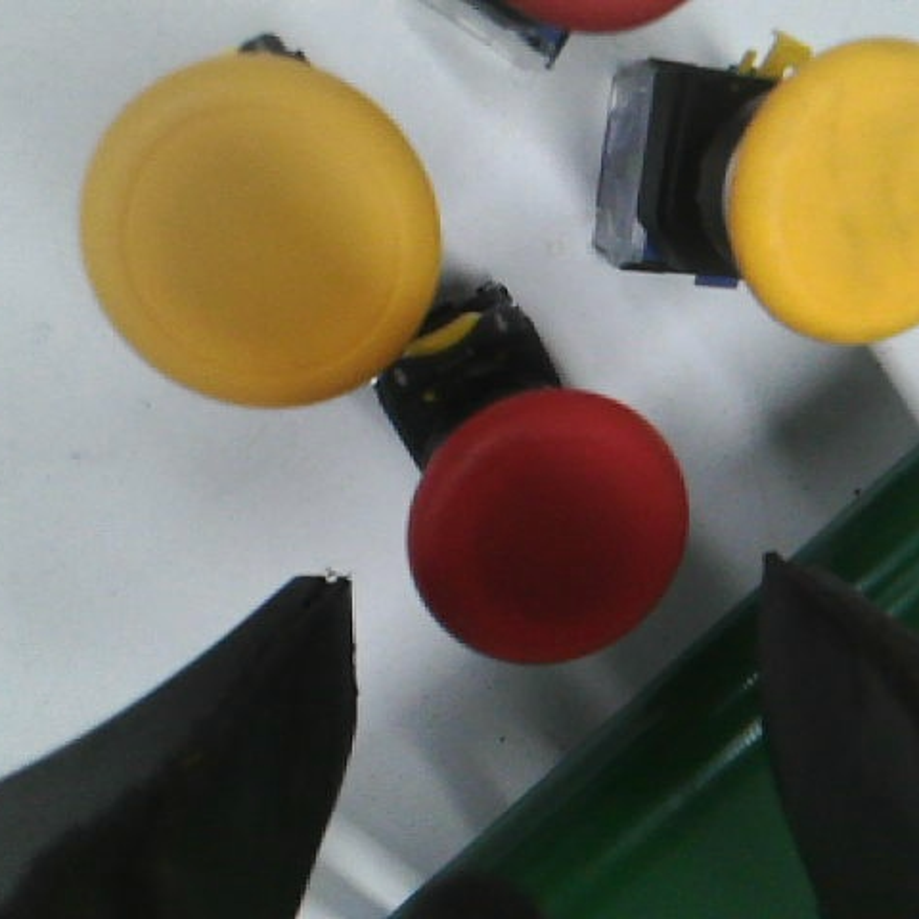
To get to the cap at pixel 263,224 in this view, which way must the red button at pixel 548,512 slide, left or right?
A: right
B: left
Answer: B
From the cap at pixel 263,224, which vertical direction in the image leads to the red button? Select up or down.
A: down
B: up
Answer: A
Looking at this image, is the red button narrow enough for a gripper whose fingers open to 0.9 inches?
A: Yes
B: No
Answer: B
